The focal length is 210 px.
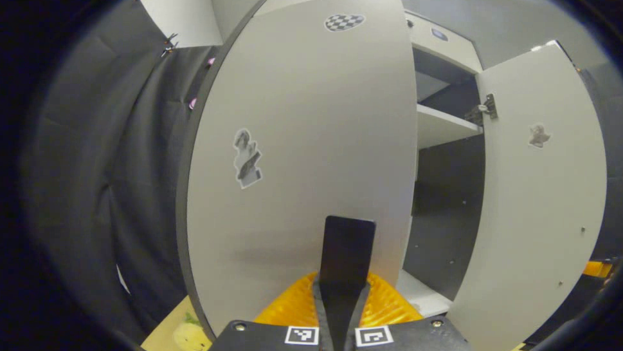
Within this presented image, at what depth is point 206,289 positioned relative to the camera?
189 millimetres

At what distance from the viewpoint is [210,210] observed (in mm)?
193

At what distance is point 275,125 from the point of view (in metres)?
0.19

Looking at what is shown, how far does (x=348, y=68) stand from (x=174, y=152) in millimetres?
748

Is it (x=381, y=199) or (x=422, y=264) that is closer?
(x=381, y=199)

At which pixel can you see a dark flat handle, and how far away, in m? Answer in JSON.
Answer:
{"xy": [348, 249], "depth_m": 0.119}

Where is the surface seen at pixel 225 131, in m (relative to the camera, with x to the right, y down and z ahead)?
(-0.091, -0.052, 0.197)

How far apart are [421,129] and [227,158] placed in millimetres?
367

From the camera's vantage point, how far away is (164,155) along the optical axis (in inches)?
25.67

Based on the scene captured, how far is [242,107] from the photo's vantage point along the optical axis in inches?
7.72

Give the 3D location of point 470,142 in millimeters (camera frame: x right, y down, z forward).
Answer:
(349, -85, 347)

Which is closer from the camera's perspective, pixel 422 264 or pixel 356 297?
pixel 356 297

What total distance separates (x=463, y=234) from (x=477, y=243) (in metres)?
0.05

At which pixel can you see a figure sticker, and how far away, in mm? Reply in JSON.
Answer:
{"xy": [245, 158], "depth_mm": 192}

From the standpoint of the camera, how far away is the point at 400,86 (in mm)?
168

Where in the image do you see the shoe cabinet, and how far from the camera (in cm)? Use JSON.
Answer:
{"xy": [440, 126], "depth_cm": 33.5}

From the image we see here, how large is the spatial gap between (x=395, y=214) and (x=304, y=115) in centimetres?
12.9

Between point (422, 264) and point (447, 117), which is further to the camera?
point (422, 264)

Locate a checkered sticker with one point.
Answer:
(344,21)

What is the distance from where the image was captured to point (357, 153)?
0.565ft

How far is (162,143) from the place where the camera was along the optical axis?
652 millimetres
